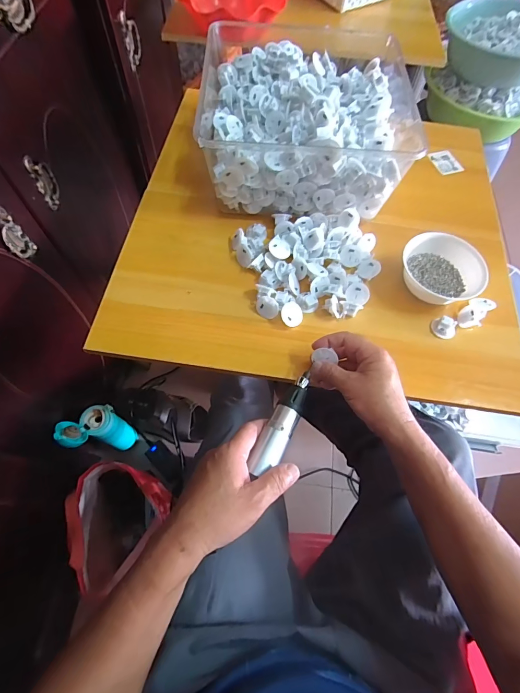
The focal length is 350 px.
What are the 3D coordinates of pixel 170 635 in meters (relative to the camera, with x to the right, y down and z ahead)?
(-0.099, 0.318, 0.388)

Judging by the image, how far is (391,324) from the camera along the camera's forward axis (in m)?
0.508

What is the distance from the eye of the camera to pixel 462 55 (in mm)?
825

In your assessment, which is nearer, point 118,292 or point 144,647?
point 144,647

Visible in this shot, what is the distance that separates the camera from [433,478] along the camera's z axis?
1.157ft

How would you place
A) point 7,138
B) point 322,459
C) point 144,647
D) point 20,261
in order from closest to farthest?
point 144,647 < point 7,138 < point 20,261 < point 322,459

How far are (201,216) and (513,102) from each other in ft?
2.788

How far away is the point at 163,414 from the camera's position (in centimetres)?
85.1

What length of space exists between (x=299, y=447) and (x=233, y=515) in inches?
24.66

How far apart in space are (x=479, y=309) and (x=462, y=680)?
0.441m

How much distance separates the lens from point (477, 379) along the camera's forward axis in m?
0.482

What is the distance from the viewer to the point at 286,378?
1.517 ft

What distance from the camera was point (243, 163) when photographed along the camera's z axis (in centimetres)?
46.8

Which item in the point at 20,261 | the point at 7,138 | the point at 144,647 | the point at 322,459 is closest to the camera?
the point at 144,647

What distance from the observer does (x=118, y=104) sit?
68.1 centimetres

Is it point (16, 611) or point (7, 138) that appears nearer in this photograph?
point (7, 138)

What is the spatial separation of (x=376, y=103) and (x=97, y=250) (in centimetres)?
57.2

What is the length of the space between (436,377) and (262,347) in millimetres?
242

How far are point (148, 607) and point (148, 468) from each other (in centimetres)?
61.7

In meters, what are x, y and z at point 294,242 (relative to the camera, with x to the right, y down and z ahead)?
(0.051, -0.154, 0.521)

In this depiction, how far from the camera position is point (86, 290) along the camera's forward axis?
699mm

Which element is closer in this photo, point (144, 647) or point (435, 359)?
point (144, 647)

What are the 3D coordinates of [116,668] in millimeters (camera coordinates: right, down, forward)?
(-108, 244, 267)
